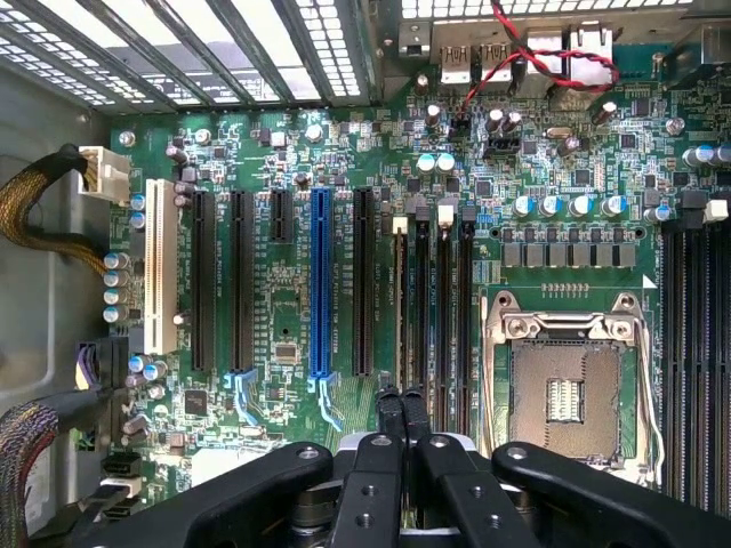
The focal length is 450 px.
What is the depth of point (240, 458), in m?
0.22
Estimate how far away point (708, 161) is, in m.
0.20
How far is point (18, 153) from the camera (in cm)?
19.1
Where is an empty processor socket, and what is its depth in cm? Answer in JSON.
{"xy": [562, 394], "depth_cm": 21.1}
